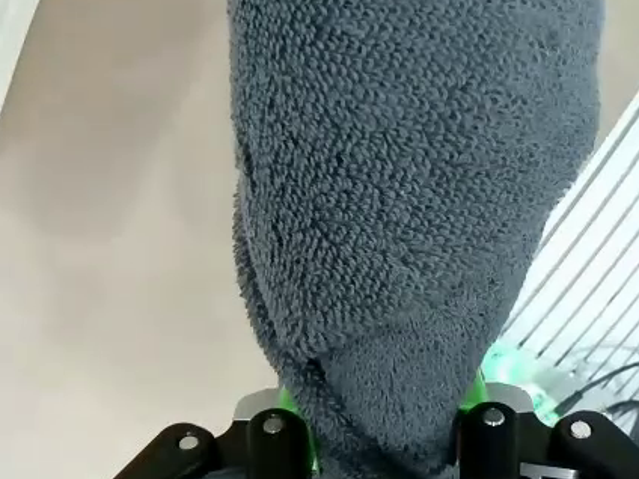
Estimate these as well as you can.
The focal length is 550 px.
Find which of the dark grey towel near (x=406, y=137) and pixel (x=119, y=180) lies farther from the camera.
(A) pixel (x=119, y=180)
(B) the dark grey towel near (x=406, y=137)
A
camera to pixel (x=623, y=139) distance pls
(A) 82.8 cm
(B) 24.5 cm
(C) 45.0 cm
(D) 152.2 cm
C
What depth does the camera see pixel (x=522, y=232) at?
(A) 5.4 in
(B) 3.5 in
B
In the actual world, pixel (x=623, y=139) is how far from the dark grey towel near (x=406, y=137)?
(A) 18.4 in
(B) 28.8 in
A
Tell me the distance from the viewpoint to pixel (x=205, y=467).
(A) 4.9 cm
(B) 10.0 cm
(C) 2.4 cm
B
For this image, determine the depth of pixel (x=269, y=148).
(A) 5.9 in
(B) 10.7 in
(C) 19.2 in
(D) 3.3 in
D
